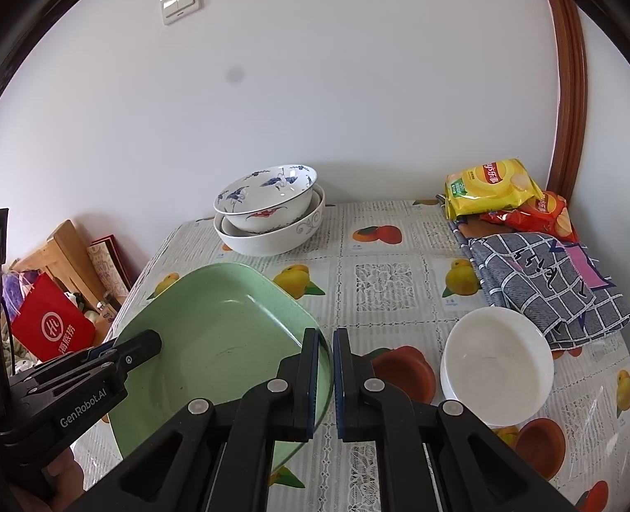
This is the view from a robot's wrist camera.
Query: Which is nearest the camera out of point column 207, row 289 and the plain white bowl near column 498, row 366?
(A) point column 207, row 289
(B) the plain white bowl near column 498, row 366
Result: (A)
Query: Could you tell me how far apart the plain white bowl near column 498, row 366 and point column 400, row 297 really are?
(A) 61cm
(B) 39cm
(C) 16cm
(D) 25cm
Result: (C)
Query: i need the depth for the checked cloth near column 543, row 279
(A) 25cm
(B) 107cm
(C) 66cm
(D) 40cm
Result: (A)
